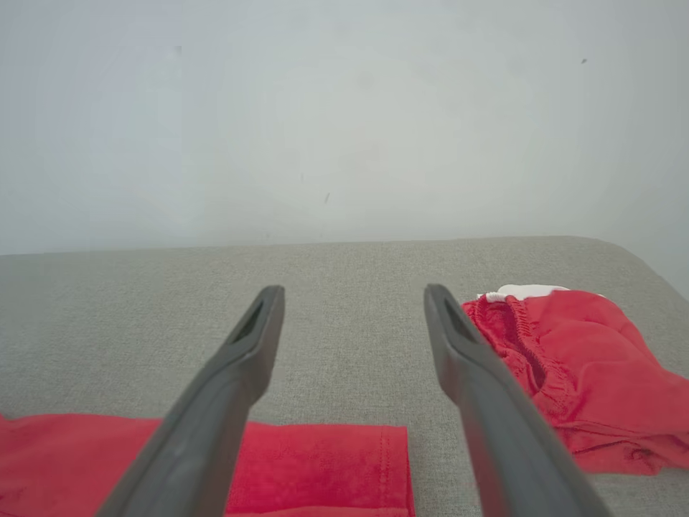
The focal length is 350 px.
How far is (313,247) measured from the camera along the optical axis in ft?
1.577

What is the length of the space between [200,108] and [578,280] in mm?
575

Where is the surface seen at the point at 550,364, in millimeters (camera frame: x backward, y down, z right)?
(-234, 73, 142)

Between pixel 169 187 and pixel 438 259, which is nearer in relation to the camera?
pixel 438 259

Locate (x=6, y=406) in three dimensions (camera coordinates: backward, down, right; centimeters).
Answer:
(-29.9, 12.5, -28.5)

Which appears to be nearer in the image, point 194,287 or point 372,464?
point 372,464

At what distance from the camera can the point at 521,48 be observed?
1.533 feet

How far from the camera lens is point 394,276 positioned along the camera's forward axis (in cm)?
40.7

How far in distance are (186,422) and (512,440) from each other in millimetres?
58

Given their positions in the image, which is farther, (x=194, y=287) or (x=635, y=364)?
(x=194, y=287)

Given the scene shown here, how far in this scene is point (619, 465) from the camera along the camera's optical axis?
0.218 m

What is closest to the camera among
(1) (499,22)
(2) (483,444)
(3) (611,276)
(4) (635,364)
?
(2) (483,444)

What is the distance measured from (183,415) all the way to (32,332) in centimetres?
42.6

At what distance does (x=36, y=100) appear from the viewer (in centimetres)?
55.9

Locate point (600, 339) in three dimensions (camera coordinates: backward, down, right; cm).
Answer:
(-25.3, 6.2, 19.3)

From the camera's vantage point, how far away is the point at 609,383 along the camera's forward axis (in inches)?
8.73

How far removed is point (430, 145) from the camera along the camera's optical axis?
0.553 meters

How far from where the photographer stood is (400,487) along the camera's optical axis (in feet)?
0.712

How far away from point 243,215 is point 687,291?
89.5cm

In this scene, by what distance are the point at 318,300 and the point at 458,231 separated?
361mm

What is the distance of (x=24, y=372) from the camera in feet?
1.072

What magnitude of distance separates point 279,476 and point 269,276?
23.3 centimetres

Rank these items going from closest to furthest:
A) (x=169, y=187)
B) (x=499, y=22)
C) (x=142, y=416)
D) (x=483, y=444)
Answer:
(x=483, y=444), (x=142, y=416), (x=499, y=22), (x=169, y=187)
